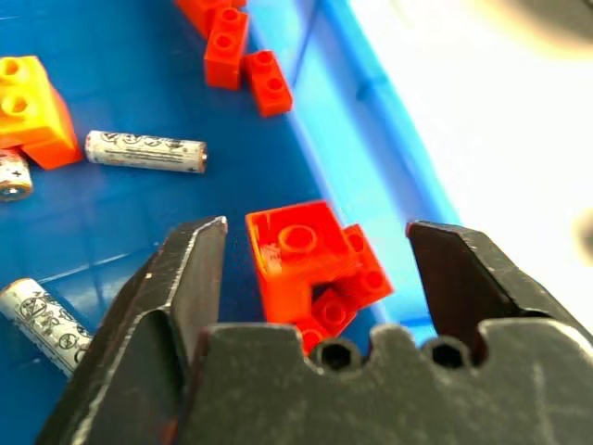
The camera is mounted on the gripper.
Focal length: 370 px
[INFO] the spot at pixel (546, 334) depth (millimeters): 56
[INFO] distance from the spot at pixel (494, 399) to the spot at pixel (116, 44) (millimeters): 210
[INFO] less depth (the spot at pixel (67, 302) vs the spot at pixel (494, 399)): spot at pixel (494, 399)
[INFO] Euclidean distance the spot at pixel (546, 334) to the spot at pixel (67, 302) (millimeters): 153
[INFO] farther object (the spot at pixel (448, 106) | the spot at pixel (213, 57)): spot at pixel (448, 106)
